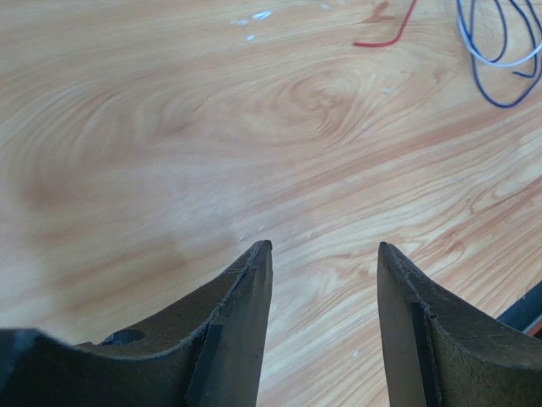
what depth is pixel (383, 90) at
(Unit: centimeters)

Approximately 24.2 cm

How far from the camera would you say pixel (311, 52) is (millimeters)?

Approximately 223 mm

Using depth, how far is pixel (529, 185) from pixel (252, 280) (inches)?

Approximately 10.6 in

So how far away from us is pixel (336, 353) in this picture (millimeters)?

Approximately 222 mm

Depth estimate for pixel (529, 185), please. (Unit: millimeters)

Approximately 298 mm

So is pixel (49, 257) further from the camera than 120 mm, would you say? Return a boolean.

True

